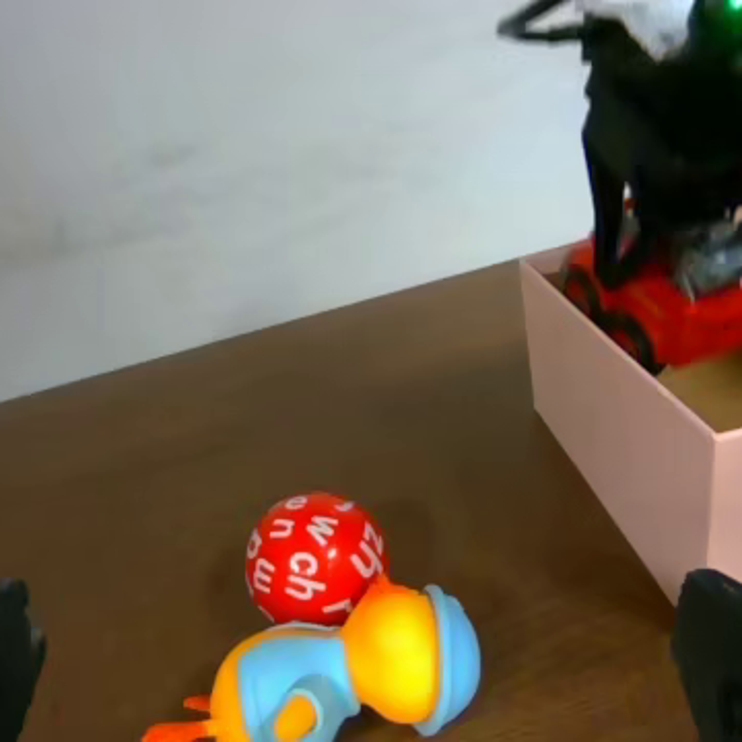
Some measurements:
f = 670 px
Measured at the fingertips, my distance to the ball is 198 mm.
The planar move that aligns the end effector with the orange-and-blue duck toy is 12 mm right and 131 mm down.
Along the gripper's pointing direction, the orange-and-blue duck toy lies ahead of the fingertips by 103 mm.
